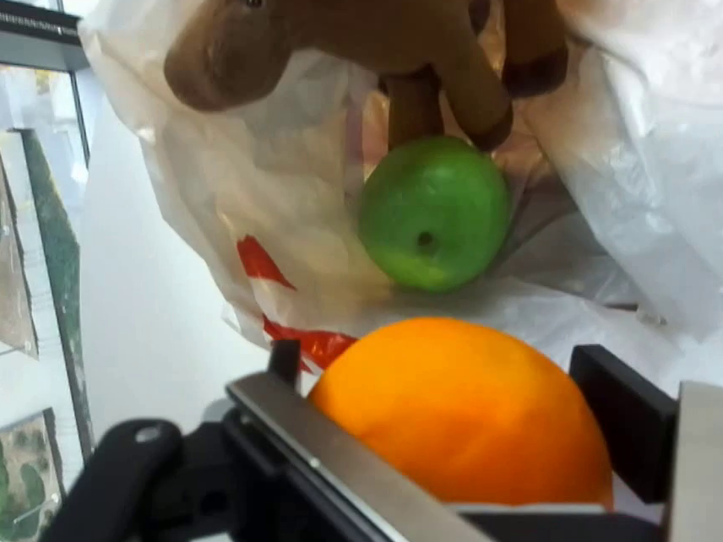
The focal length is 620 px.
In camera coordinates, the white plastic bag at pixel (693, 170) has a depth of 26cm.
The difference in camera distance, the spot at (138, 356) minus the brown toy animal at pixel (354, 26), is 25cm.
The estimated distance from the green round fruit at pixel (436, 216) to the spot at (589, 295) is 9cm.
